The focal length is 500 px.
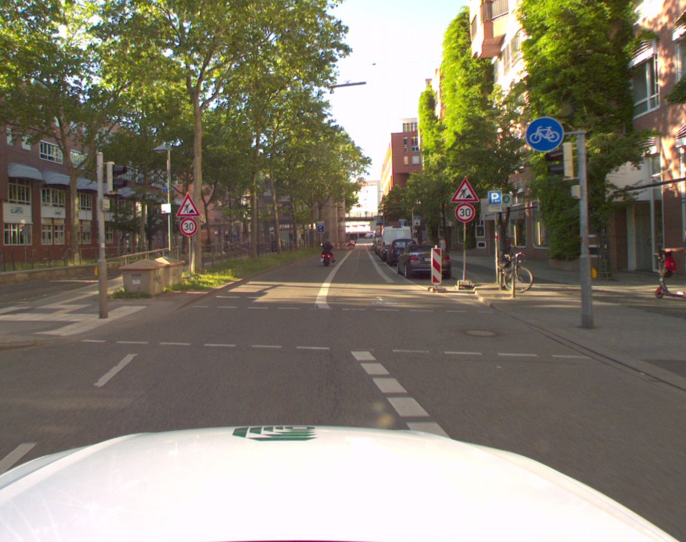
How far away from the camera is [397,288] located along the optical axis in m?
16.6

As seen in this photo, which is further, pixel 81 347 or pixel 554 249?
pixel 554 249

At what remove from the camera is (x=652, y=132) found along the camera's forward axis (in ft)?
65.2

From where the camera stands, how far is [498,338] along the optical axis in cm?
836

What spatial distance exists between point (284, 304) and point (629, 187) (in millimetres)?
12075

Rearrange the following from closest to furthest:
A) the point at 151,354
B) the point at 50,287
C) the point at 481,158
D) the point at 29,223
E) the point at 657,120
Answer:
the point at 151,354
the point at 50,287
the point at 657,120
the point at 481,158
the point at 29,223

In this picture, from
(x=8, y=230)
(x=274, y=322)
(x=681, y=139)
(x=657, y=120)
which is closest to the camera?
(x=274, y=322)

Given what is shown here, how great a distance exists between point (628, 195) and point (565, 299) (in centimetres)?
704

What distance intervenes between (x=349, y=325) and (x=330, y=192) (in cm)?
6574

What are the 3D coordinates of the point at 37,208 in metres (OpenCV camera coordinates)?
(-30.68, -6.08, 45.80)

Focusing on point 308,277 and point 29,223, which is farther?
point 29,223

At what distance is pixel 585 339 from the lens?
8398 mm

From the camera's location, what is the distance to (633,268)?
21.7 m

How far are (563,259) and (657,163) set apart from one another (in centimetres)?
560

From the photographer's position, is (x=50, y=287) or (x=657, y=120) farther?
(x=657, y=120)

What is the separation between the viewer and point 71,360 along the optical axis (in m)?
6.17

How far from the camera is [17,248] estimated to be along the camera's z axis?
42.9 meters

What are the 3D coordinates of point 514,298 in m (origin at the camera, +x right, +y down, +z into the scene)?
(3.97, 0.62, 12.94)

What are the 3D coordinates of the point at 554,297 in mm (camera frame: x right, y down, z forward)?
(4975, 596, 13219)

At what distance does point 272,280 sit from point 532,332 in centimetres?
1205

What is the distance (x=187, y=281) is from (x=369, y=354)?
33.1 feet

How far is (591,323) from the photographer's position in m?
9.31

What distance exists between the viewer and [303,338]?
7.98m
